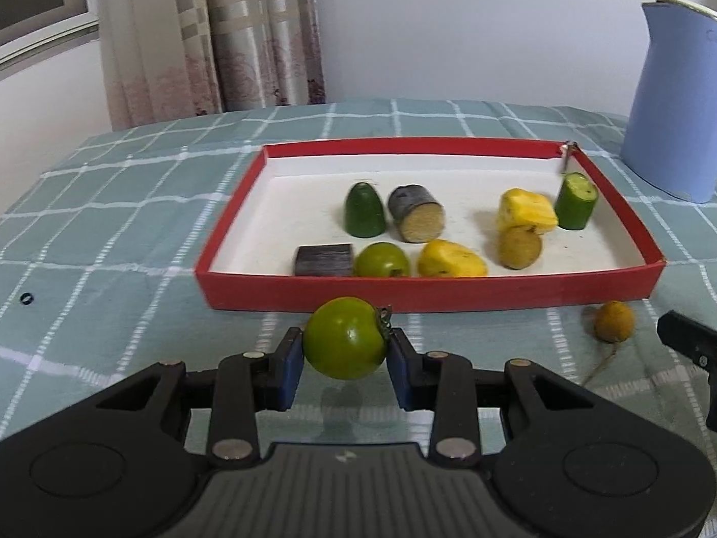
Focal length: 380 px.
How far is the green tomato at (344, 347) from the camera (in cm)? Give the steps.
Real size ≈ 3.0 cm
Opposite edges: (334, 299), (351, 379)
Apparent size = √((351 - 334)² + (379 - 299)²) = 82 px
Distance = focal length · real size / apparent size = 380 · 3.0 / 82 = 13.9 cm
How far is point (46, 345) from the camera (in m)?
0.21
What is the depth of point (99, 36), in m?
0.66
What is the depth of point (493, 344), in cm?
20.6
